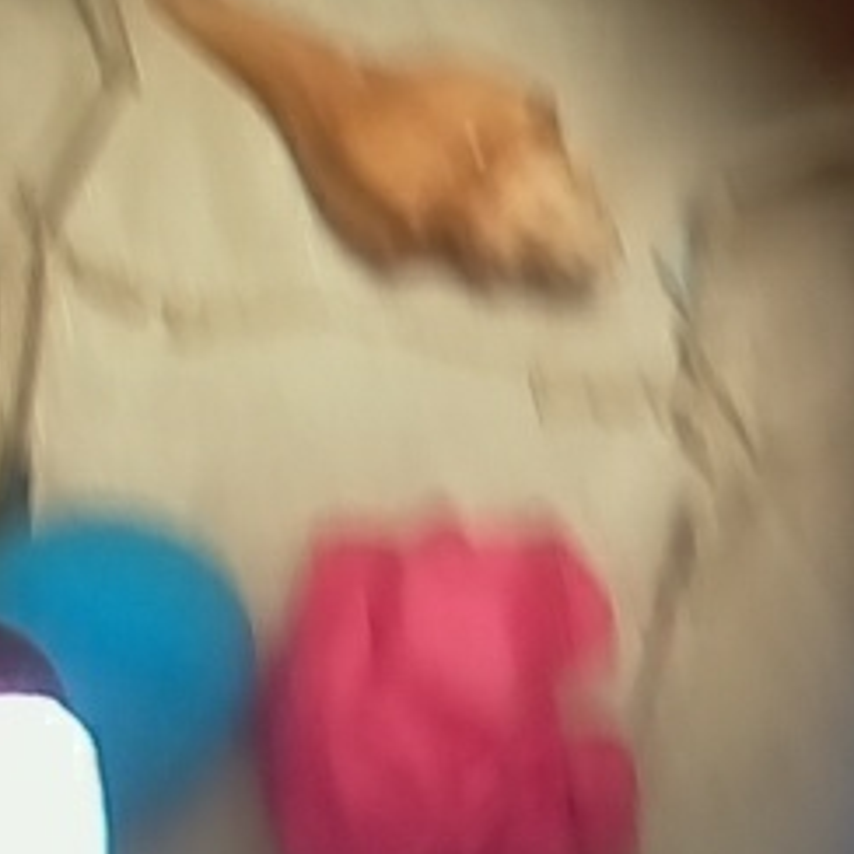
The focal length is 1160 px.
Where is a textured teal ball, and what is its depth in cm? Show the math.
Position in the image: (141, 624)
Edges: (37, 526), (219, 757)
Apparent size = √((219 − 37)² + (757 − 526)²) = 294 px
Physical size ≈ 3.8 cm
Depth = focal length × physical size / apparent size = 1160 × 3.8 / 294 = 15.0 cm
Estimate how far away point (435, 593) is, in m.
0.142
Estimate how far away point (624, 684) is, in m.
0.181
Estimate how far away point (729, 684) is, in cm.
18.4
